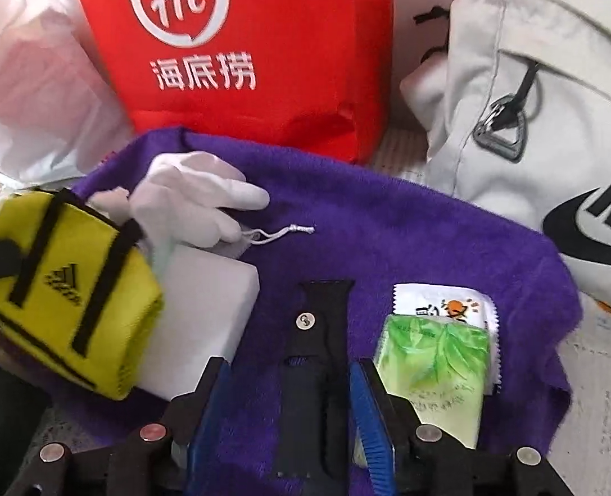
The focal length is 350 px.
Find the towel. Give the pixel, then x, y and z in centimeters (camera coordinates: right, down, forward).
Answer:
[397,244], at (5.8, -0.3, 21.5)

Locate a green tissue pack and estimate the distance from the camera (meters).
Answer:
(434, 375), 0.141 meters

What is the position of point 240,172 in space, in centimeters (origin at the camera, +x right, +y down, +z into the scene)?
(-4.8, -5.7, 25.2)

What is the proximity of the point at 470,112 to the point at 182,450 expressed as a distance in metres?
0.222

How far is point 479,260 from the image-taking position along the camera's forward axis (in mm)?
192

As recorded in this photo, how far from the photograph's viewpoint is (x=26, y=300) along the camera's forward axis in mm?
125

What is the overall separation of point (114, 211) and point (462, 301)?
194 millimetres

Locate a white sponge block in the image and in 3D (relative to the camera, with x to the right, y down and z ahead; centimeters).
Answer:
(200, 312), at (-5.1, 3.0, 16.0)

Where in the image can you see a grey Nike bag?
(593,167)

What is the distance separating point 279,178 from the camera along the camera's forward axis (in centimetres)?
24.2

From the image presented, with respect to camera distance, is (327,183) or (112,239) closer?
(112,239)

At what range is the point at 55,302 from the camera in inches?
5.08

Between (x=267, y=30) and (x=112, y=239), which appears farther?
(x=267, y=30)

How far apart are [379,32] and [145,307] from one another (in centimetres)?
22.6

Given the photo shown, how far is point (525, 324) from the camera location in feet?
0.499

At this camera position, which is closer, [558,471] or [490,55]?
[558,471]

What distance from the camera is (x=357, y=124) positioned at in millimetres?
223

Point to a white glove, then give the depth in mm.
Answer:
(193, 199), 192 mm

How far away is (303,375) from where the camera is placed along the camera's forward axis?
17.0 cm

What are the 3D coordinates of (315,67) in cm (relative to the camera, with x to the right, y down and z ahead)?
(0.7, -11.0, 19.1)

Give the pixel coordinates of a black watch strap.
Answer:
[317,375]

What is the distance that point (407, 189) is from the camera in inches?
8.17

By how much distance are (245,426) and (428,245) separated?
0.492ft
